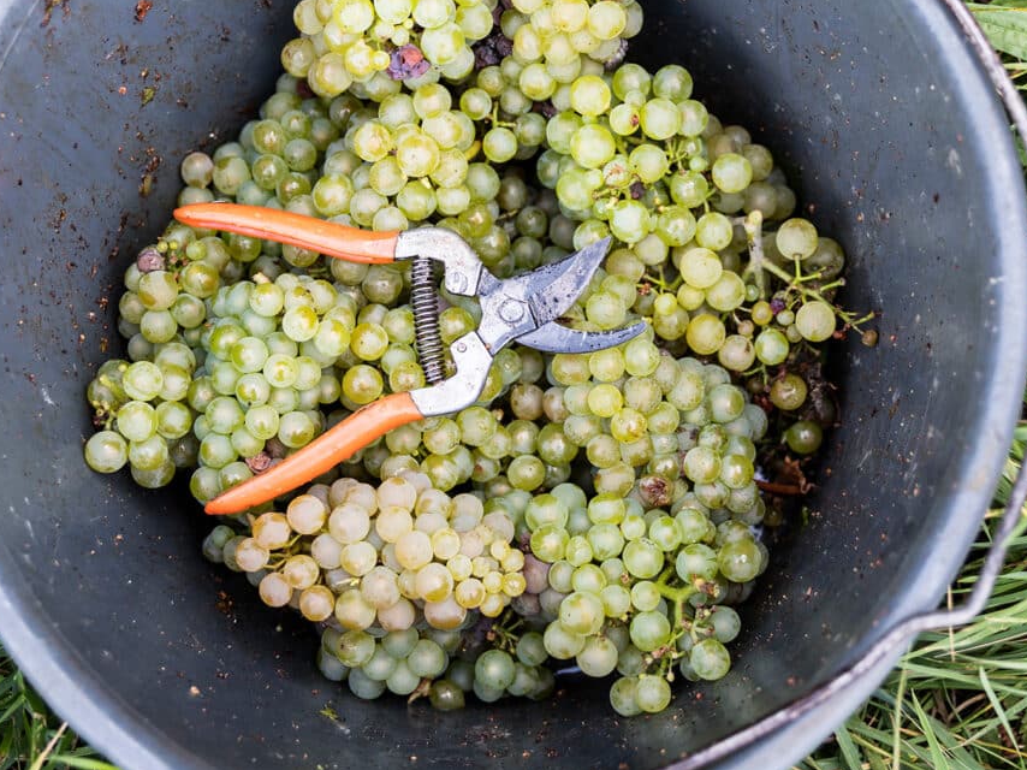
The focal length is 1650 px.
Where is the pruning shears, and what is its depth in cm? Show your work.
Location: (469, 354)
Endpoints: (206, 507), (642, 325)
Apparent size = sqrt((642 - 206)**2 + (507 - 325)**2) = 472 px
True size ~ 19.0 cm
Distance from the camera = focal length * true size / apparent size = 1650 * 19.0 / 472 = 66.4 cm
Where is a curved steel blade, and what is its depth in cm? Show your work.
Location: (576, 337)
Endpoints: (516, 342), (643, 330)
Apparent size = sqrt((643 - 516)**2 + (342 - 330)**2) = 128 px
True size ~ 5.2 cm
Distance from the camera = focal length * true size / apparent size = 1650 * 5.2 / 128 = 67.0 cm
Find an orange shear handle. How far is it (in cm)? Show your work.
Location: (291, 229)
Endpoints: (176, 209), (396, 252)
Apparent size = sqrt((396 - 176)**2 + (252 - 209)**2) = 224 px
True size ~ 9.1 cm
Distance from the camera = focal length * true size / apparent size = 1650 * 9.1 / 224 = 67.0 cm
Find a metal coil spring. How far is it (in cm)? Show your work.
Location: (427, 320)
Endpoints: (420, 258), (434, 384)
Apparent size = sqrt((434 - 420)**2 + (384 - 258)**2) = 127 px
True size ~ 5.1 cm
Distance from the camera = focal length * true size / apparent size = 1650 * 5.1 / 127 = 66.3 cm
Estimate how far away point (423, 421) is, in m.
0.677
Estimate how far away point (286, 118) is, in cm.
73.4
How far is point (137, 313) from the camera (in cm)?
70.5
